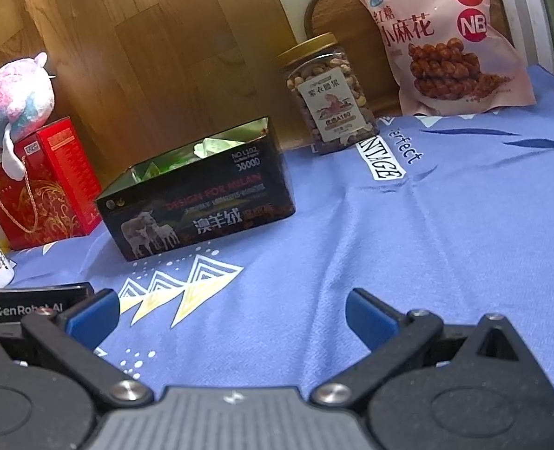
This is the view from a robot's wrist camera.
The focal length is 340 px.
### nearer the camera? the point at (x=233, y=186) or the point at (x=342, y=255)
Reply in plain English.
The point at (x=342, y=255) is in front.

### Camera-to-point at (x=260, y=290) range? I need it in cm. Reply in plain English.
I'd say 25.0 cm.

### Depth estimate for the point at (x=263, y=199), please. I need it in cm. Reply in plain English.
Estimated at 32.7 cm.

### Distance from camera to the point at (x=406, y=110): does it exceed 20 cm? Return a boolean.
true

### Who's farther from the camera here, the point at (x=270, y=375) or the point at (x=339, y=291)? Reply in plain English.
The more distant is the point at (x=339, y=291).

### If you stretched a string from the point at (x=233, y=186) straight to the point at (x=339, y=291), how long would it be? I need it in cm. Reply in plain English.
They're about 15.2 cm apart.

